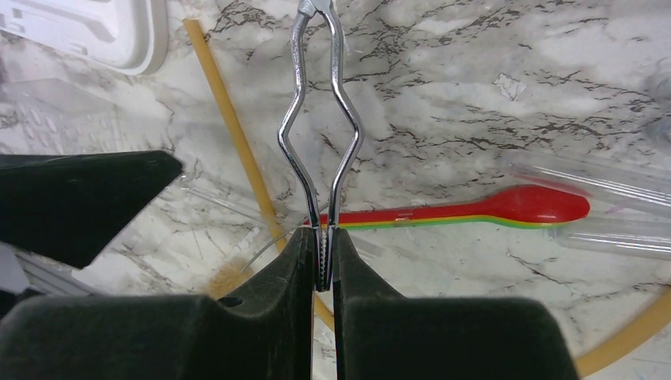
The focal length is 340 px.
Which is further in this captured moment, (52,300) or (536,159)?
(536,159)

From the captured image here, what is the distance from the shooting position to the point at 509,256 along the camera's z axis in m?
0.165

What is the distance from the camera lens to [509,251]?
0.539ft

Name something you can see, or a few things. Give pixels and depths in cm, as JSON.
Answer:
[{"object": "red spoon", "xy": [475, 214], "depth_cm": 15.6}, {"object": "amber tube", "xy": [230, 111], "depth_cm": 20.8}]

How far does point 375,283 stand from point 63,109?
0.343 meters

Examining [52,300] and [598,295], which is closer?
[52,300]

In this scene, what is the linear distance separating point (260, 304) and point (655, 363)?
0.188 meters

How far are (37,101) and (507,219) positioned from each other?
0.400 metres

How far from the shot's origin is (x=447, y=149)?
15.8 cm

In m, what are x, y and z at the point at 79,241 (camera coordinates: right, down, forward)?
(-0.119, 0.023, 0.157)

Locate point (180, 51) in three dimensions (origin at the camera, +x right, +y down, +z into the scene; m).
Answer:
(-0.097, -0.086, 0.210)

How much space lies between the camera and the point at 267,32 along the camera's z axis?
0.579 feet

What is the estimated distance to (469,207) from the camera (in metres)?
0.159

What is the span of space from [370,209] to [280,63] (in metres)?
0.092

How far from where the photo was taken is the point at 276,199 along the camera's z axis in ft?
0.731

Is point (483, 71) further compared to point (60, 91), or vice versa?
point (60, 91)

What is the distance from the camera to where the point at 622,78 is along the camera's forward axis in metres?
0.119

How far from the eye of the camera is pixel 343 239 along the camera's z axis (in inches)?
4.92
